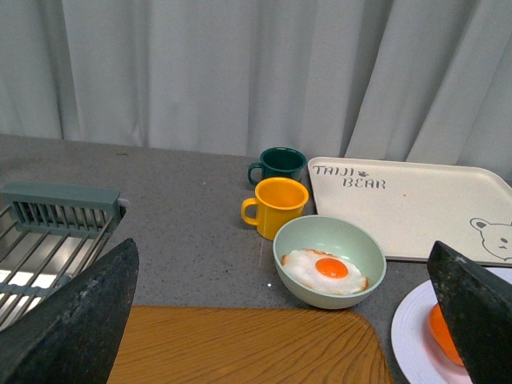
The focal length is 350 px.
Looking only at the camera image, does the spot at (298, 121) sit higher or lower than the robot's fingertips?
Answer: higher
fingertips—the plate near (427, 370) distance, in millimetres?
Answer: approx. 335 mm
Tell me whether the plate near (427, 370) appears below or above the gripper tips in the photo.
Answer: below
